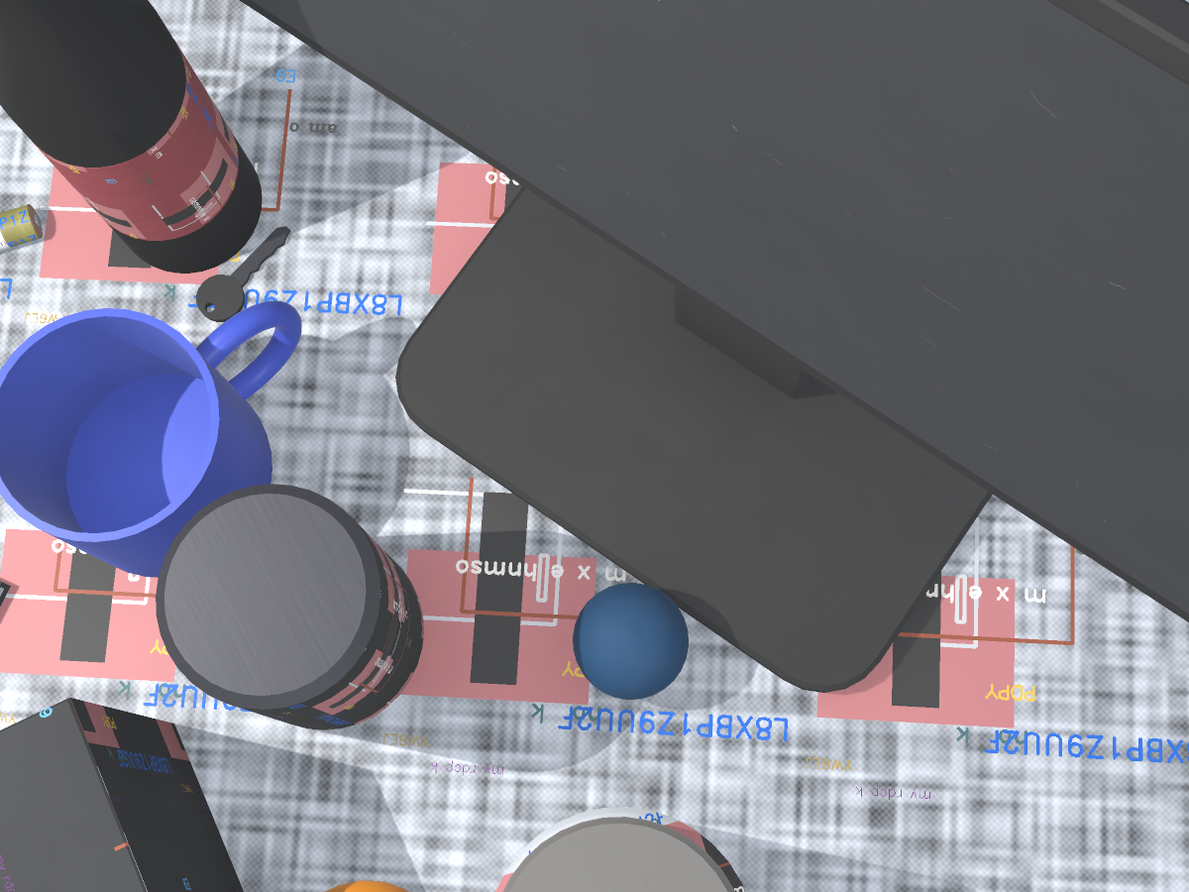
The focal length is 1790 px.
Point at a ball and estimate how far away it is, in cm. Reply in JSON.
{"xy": [630, 640], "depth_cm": 63.8}
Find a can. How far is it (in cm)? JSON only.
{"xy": [288, 609], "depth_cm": 57.8}
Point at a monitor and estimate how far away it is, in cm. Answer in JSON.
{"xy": [840, 240], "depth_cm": 47.4}
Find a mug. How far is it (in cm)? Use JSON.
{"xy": [134, 427], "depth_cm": 70.5}
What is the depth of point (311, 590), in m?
0.579
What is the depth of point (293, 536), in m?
0.584
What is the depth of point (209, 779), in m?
0.677
